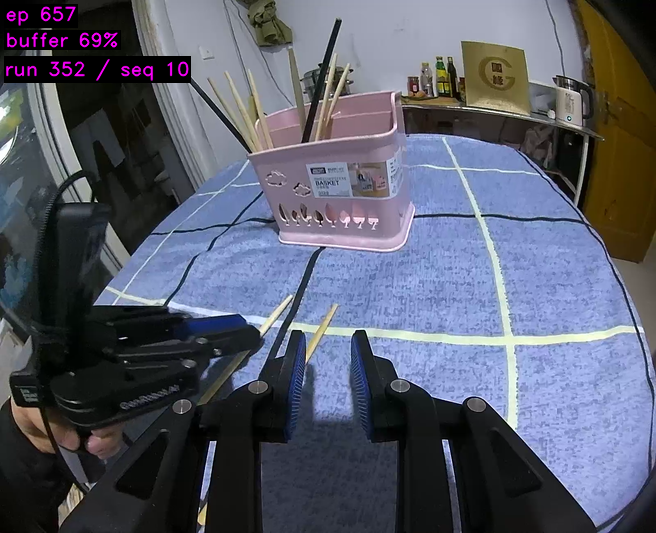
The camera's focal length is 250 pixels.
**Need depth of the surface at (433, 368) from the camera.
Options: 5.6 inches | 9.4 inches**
5.6 inches

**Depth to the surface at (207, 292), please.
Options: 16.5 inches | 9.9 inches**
9.9 inches

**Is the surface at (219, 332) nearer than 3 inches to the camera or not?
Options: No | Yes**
No

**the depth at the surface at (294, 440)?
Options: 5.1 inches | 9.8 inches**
5.1 inches

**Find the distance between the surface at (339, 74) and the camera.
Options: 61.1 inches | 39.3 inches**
39.3 inches

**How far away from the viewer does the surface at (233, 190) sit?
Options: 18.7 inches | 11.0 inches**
18.7 inches

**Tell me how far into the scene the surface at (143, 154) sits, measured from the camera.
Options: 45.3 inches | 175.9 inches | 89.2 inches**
89.2 inches

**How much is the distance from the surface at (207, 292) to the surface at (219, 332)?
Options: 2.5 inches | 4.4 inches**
4.4 inches

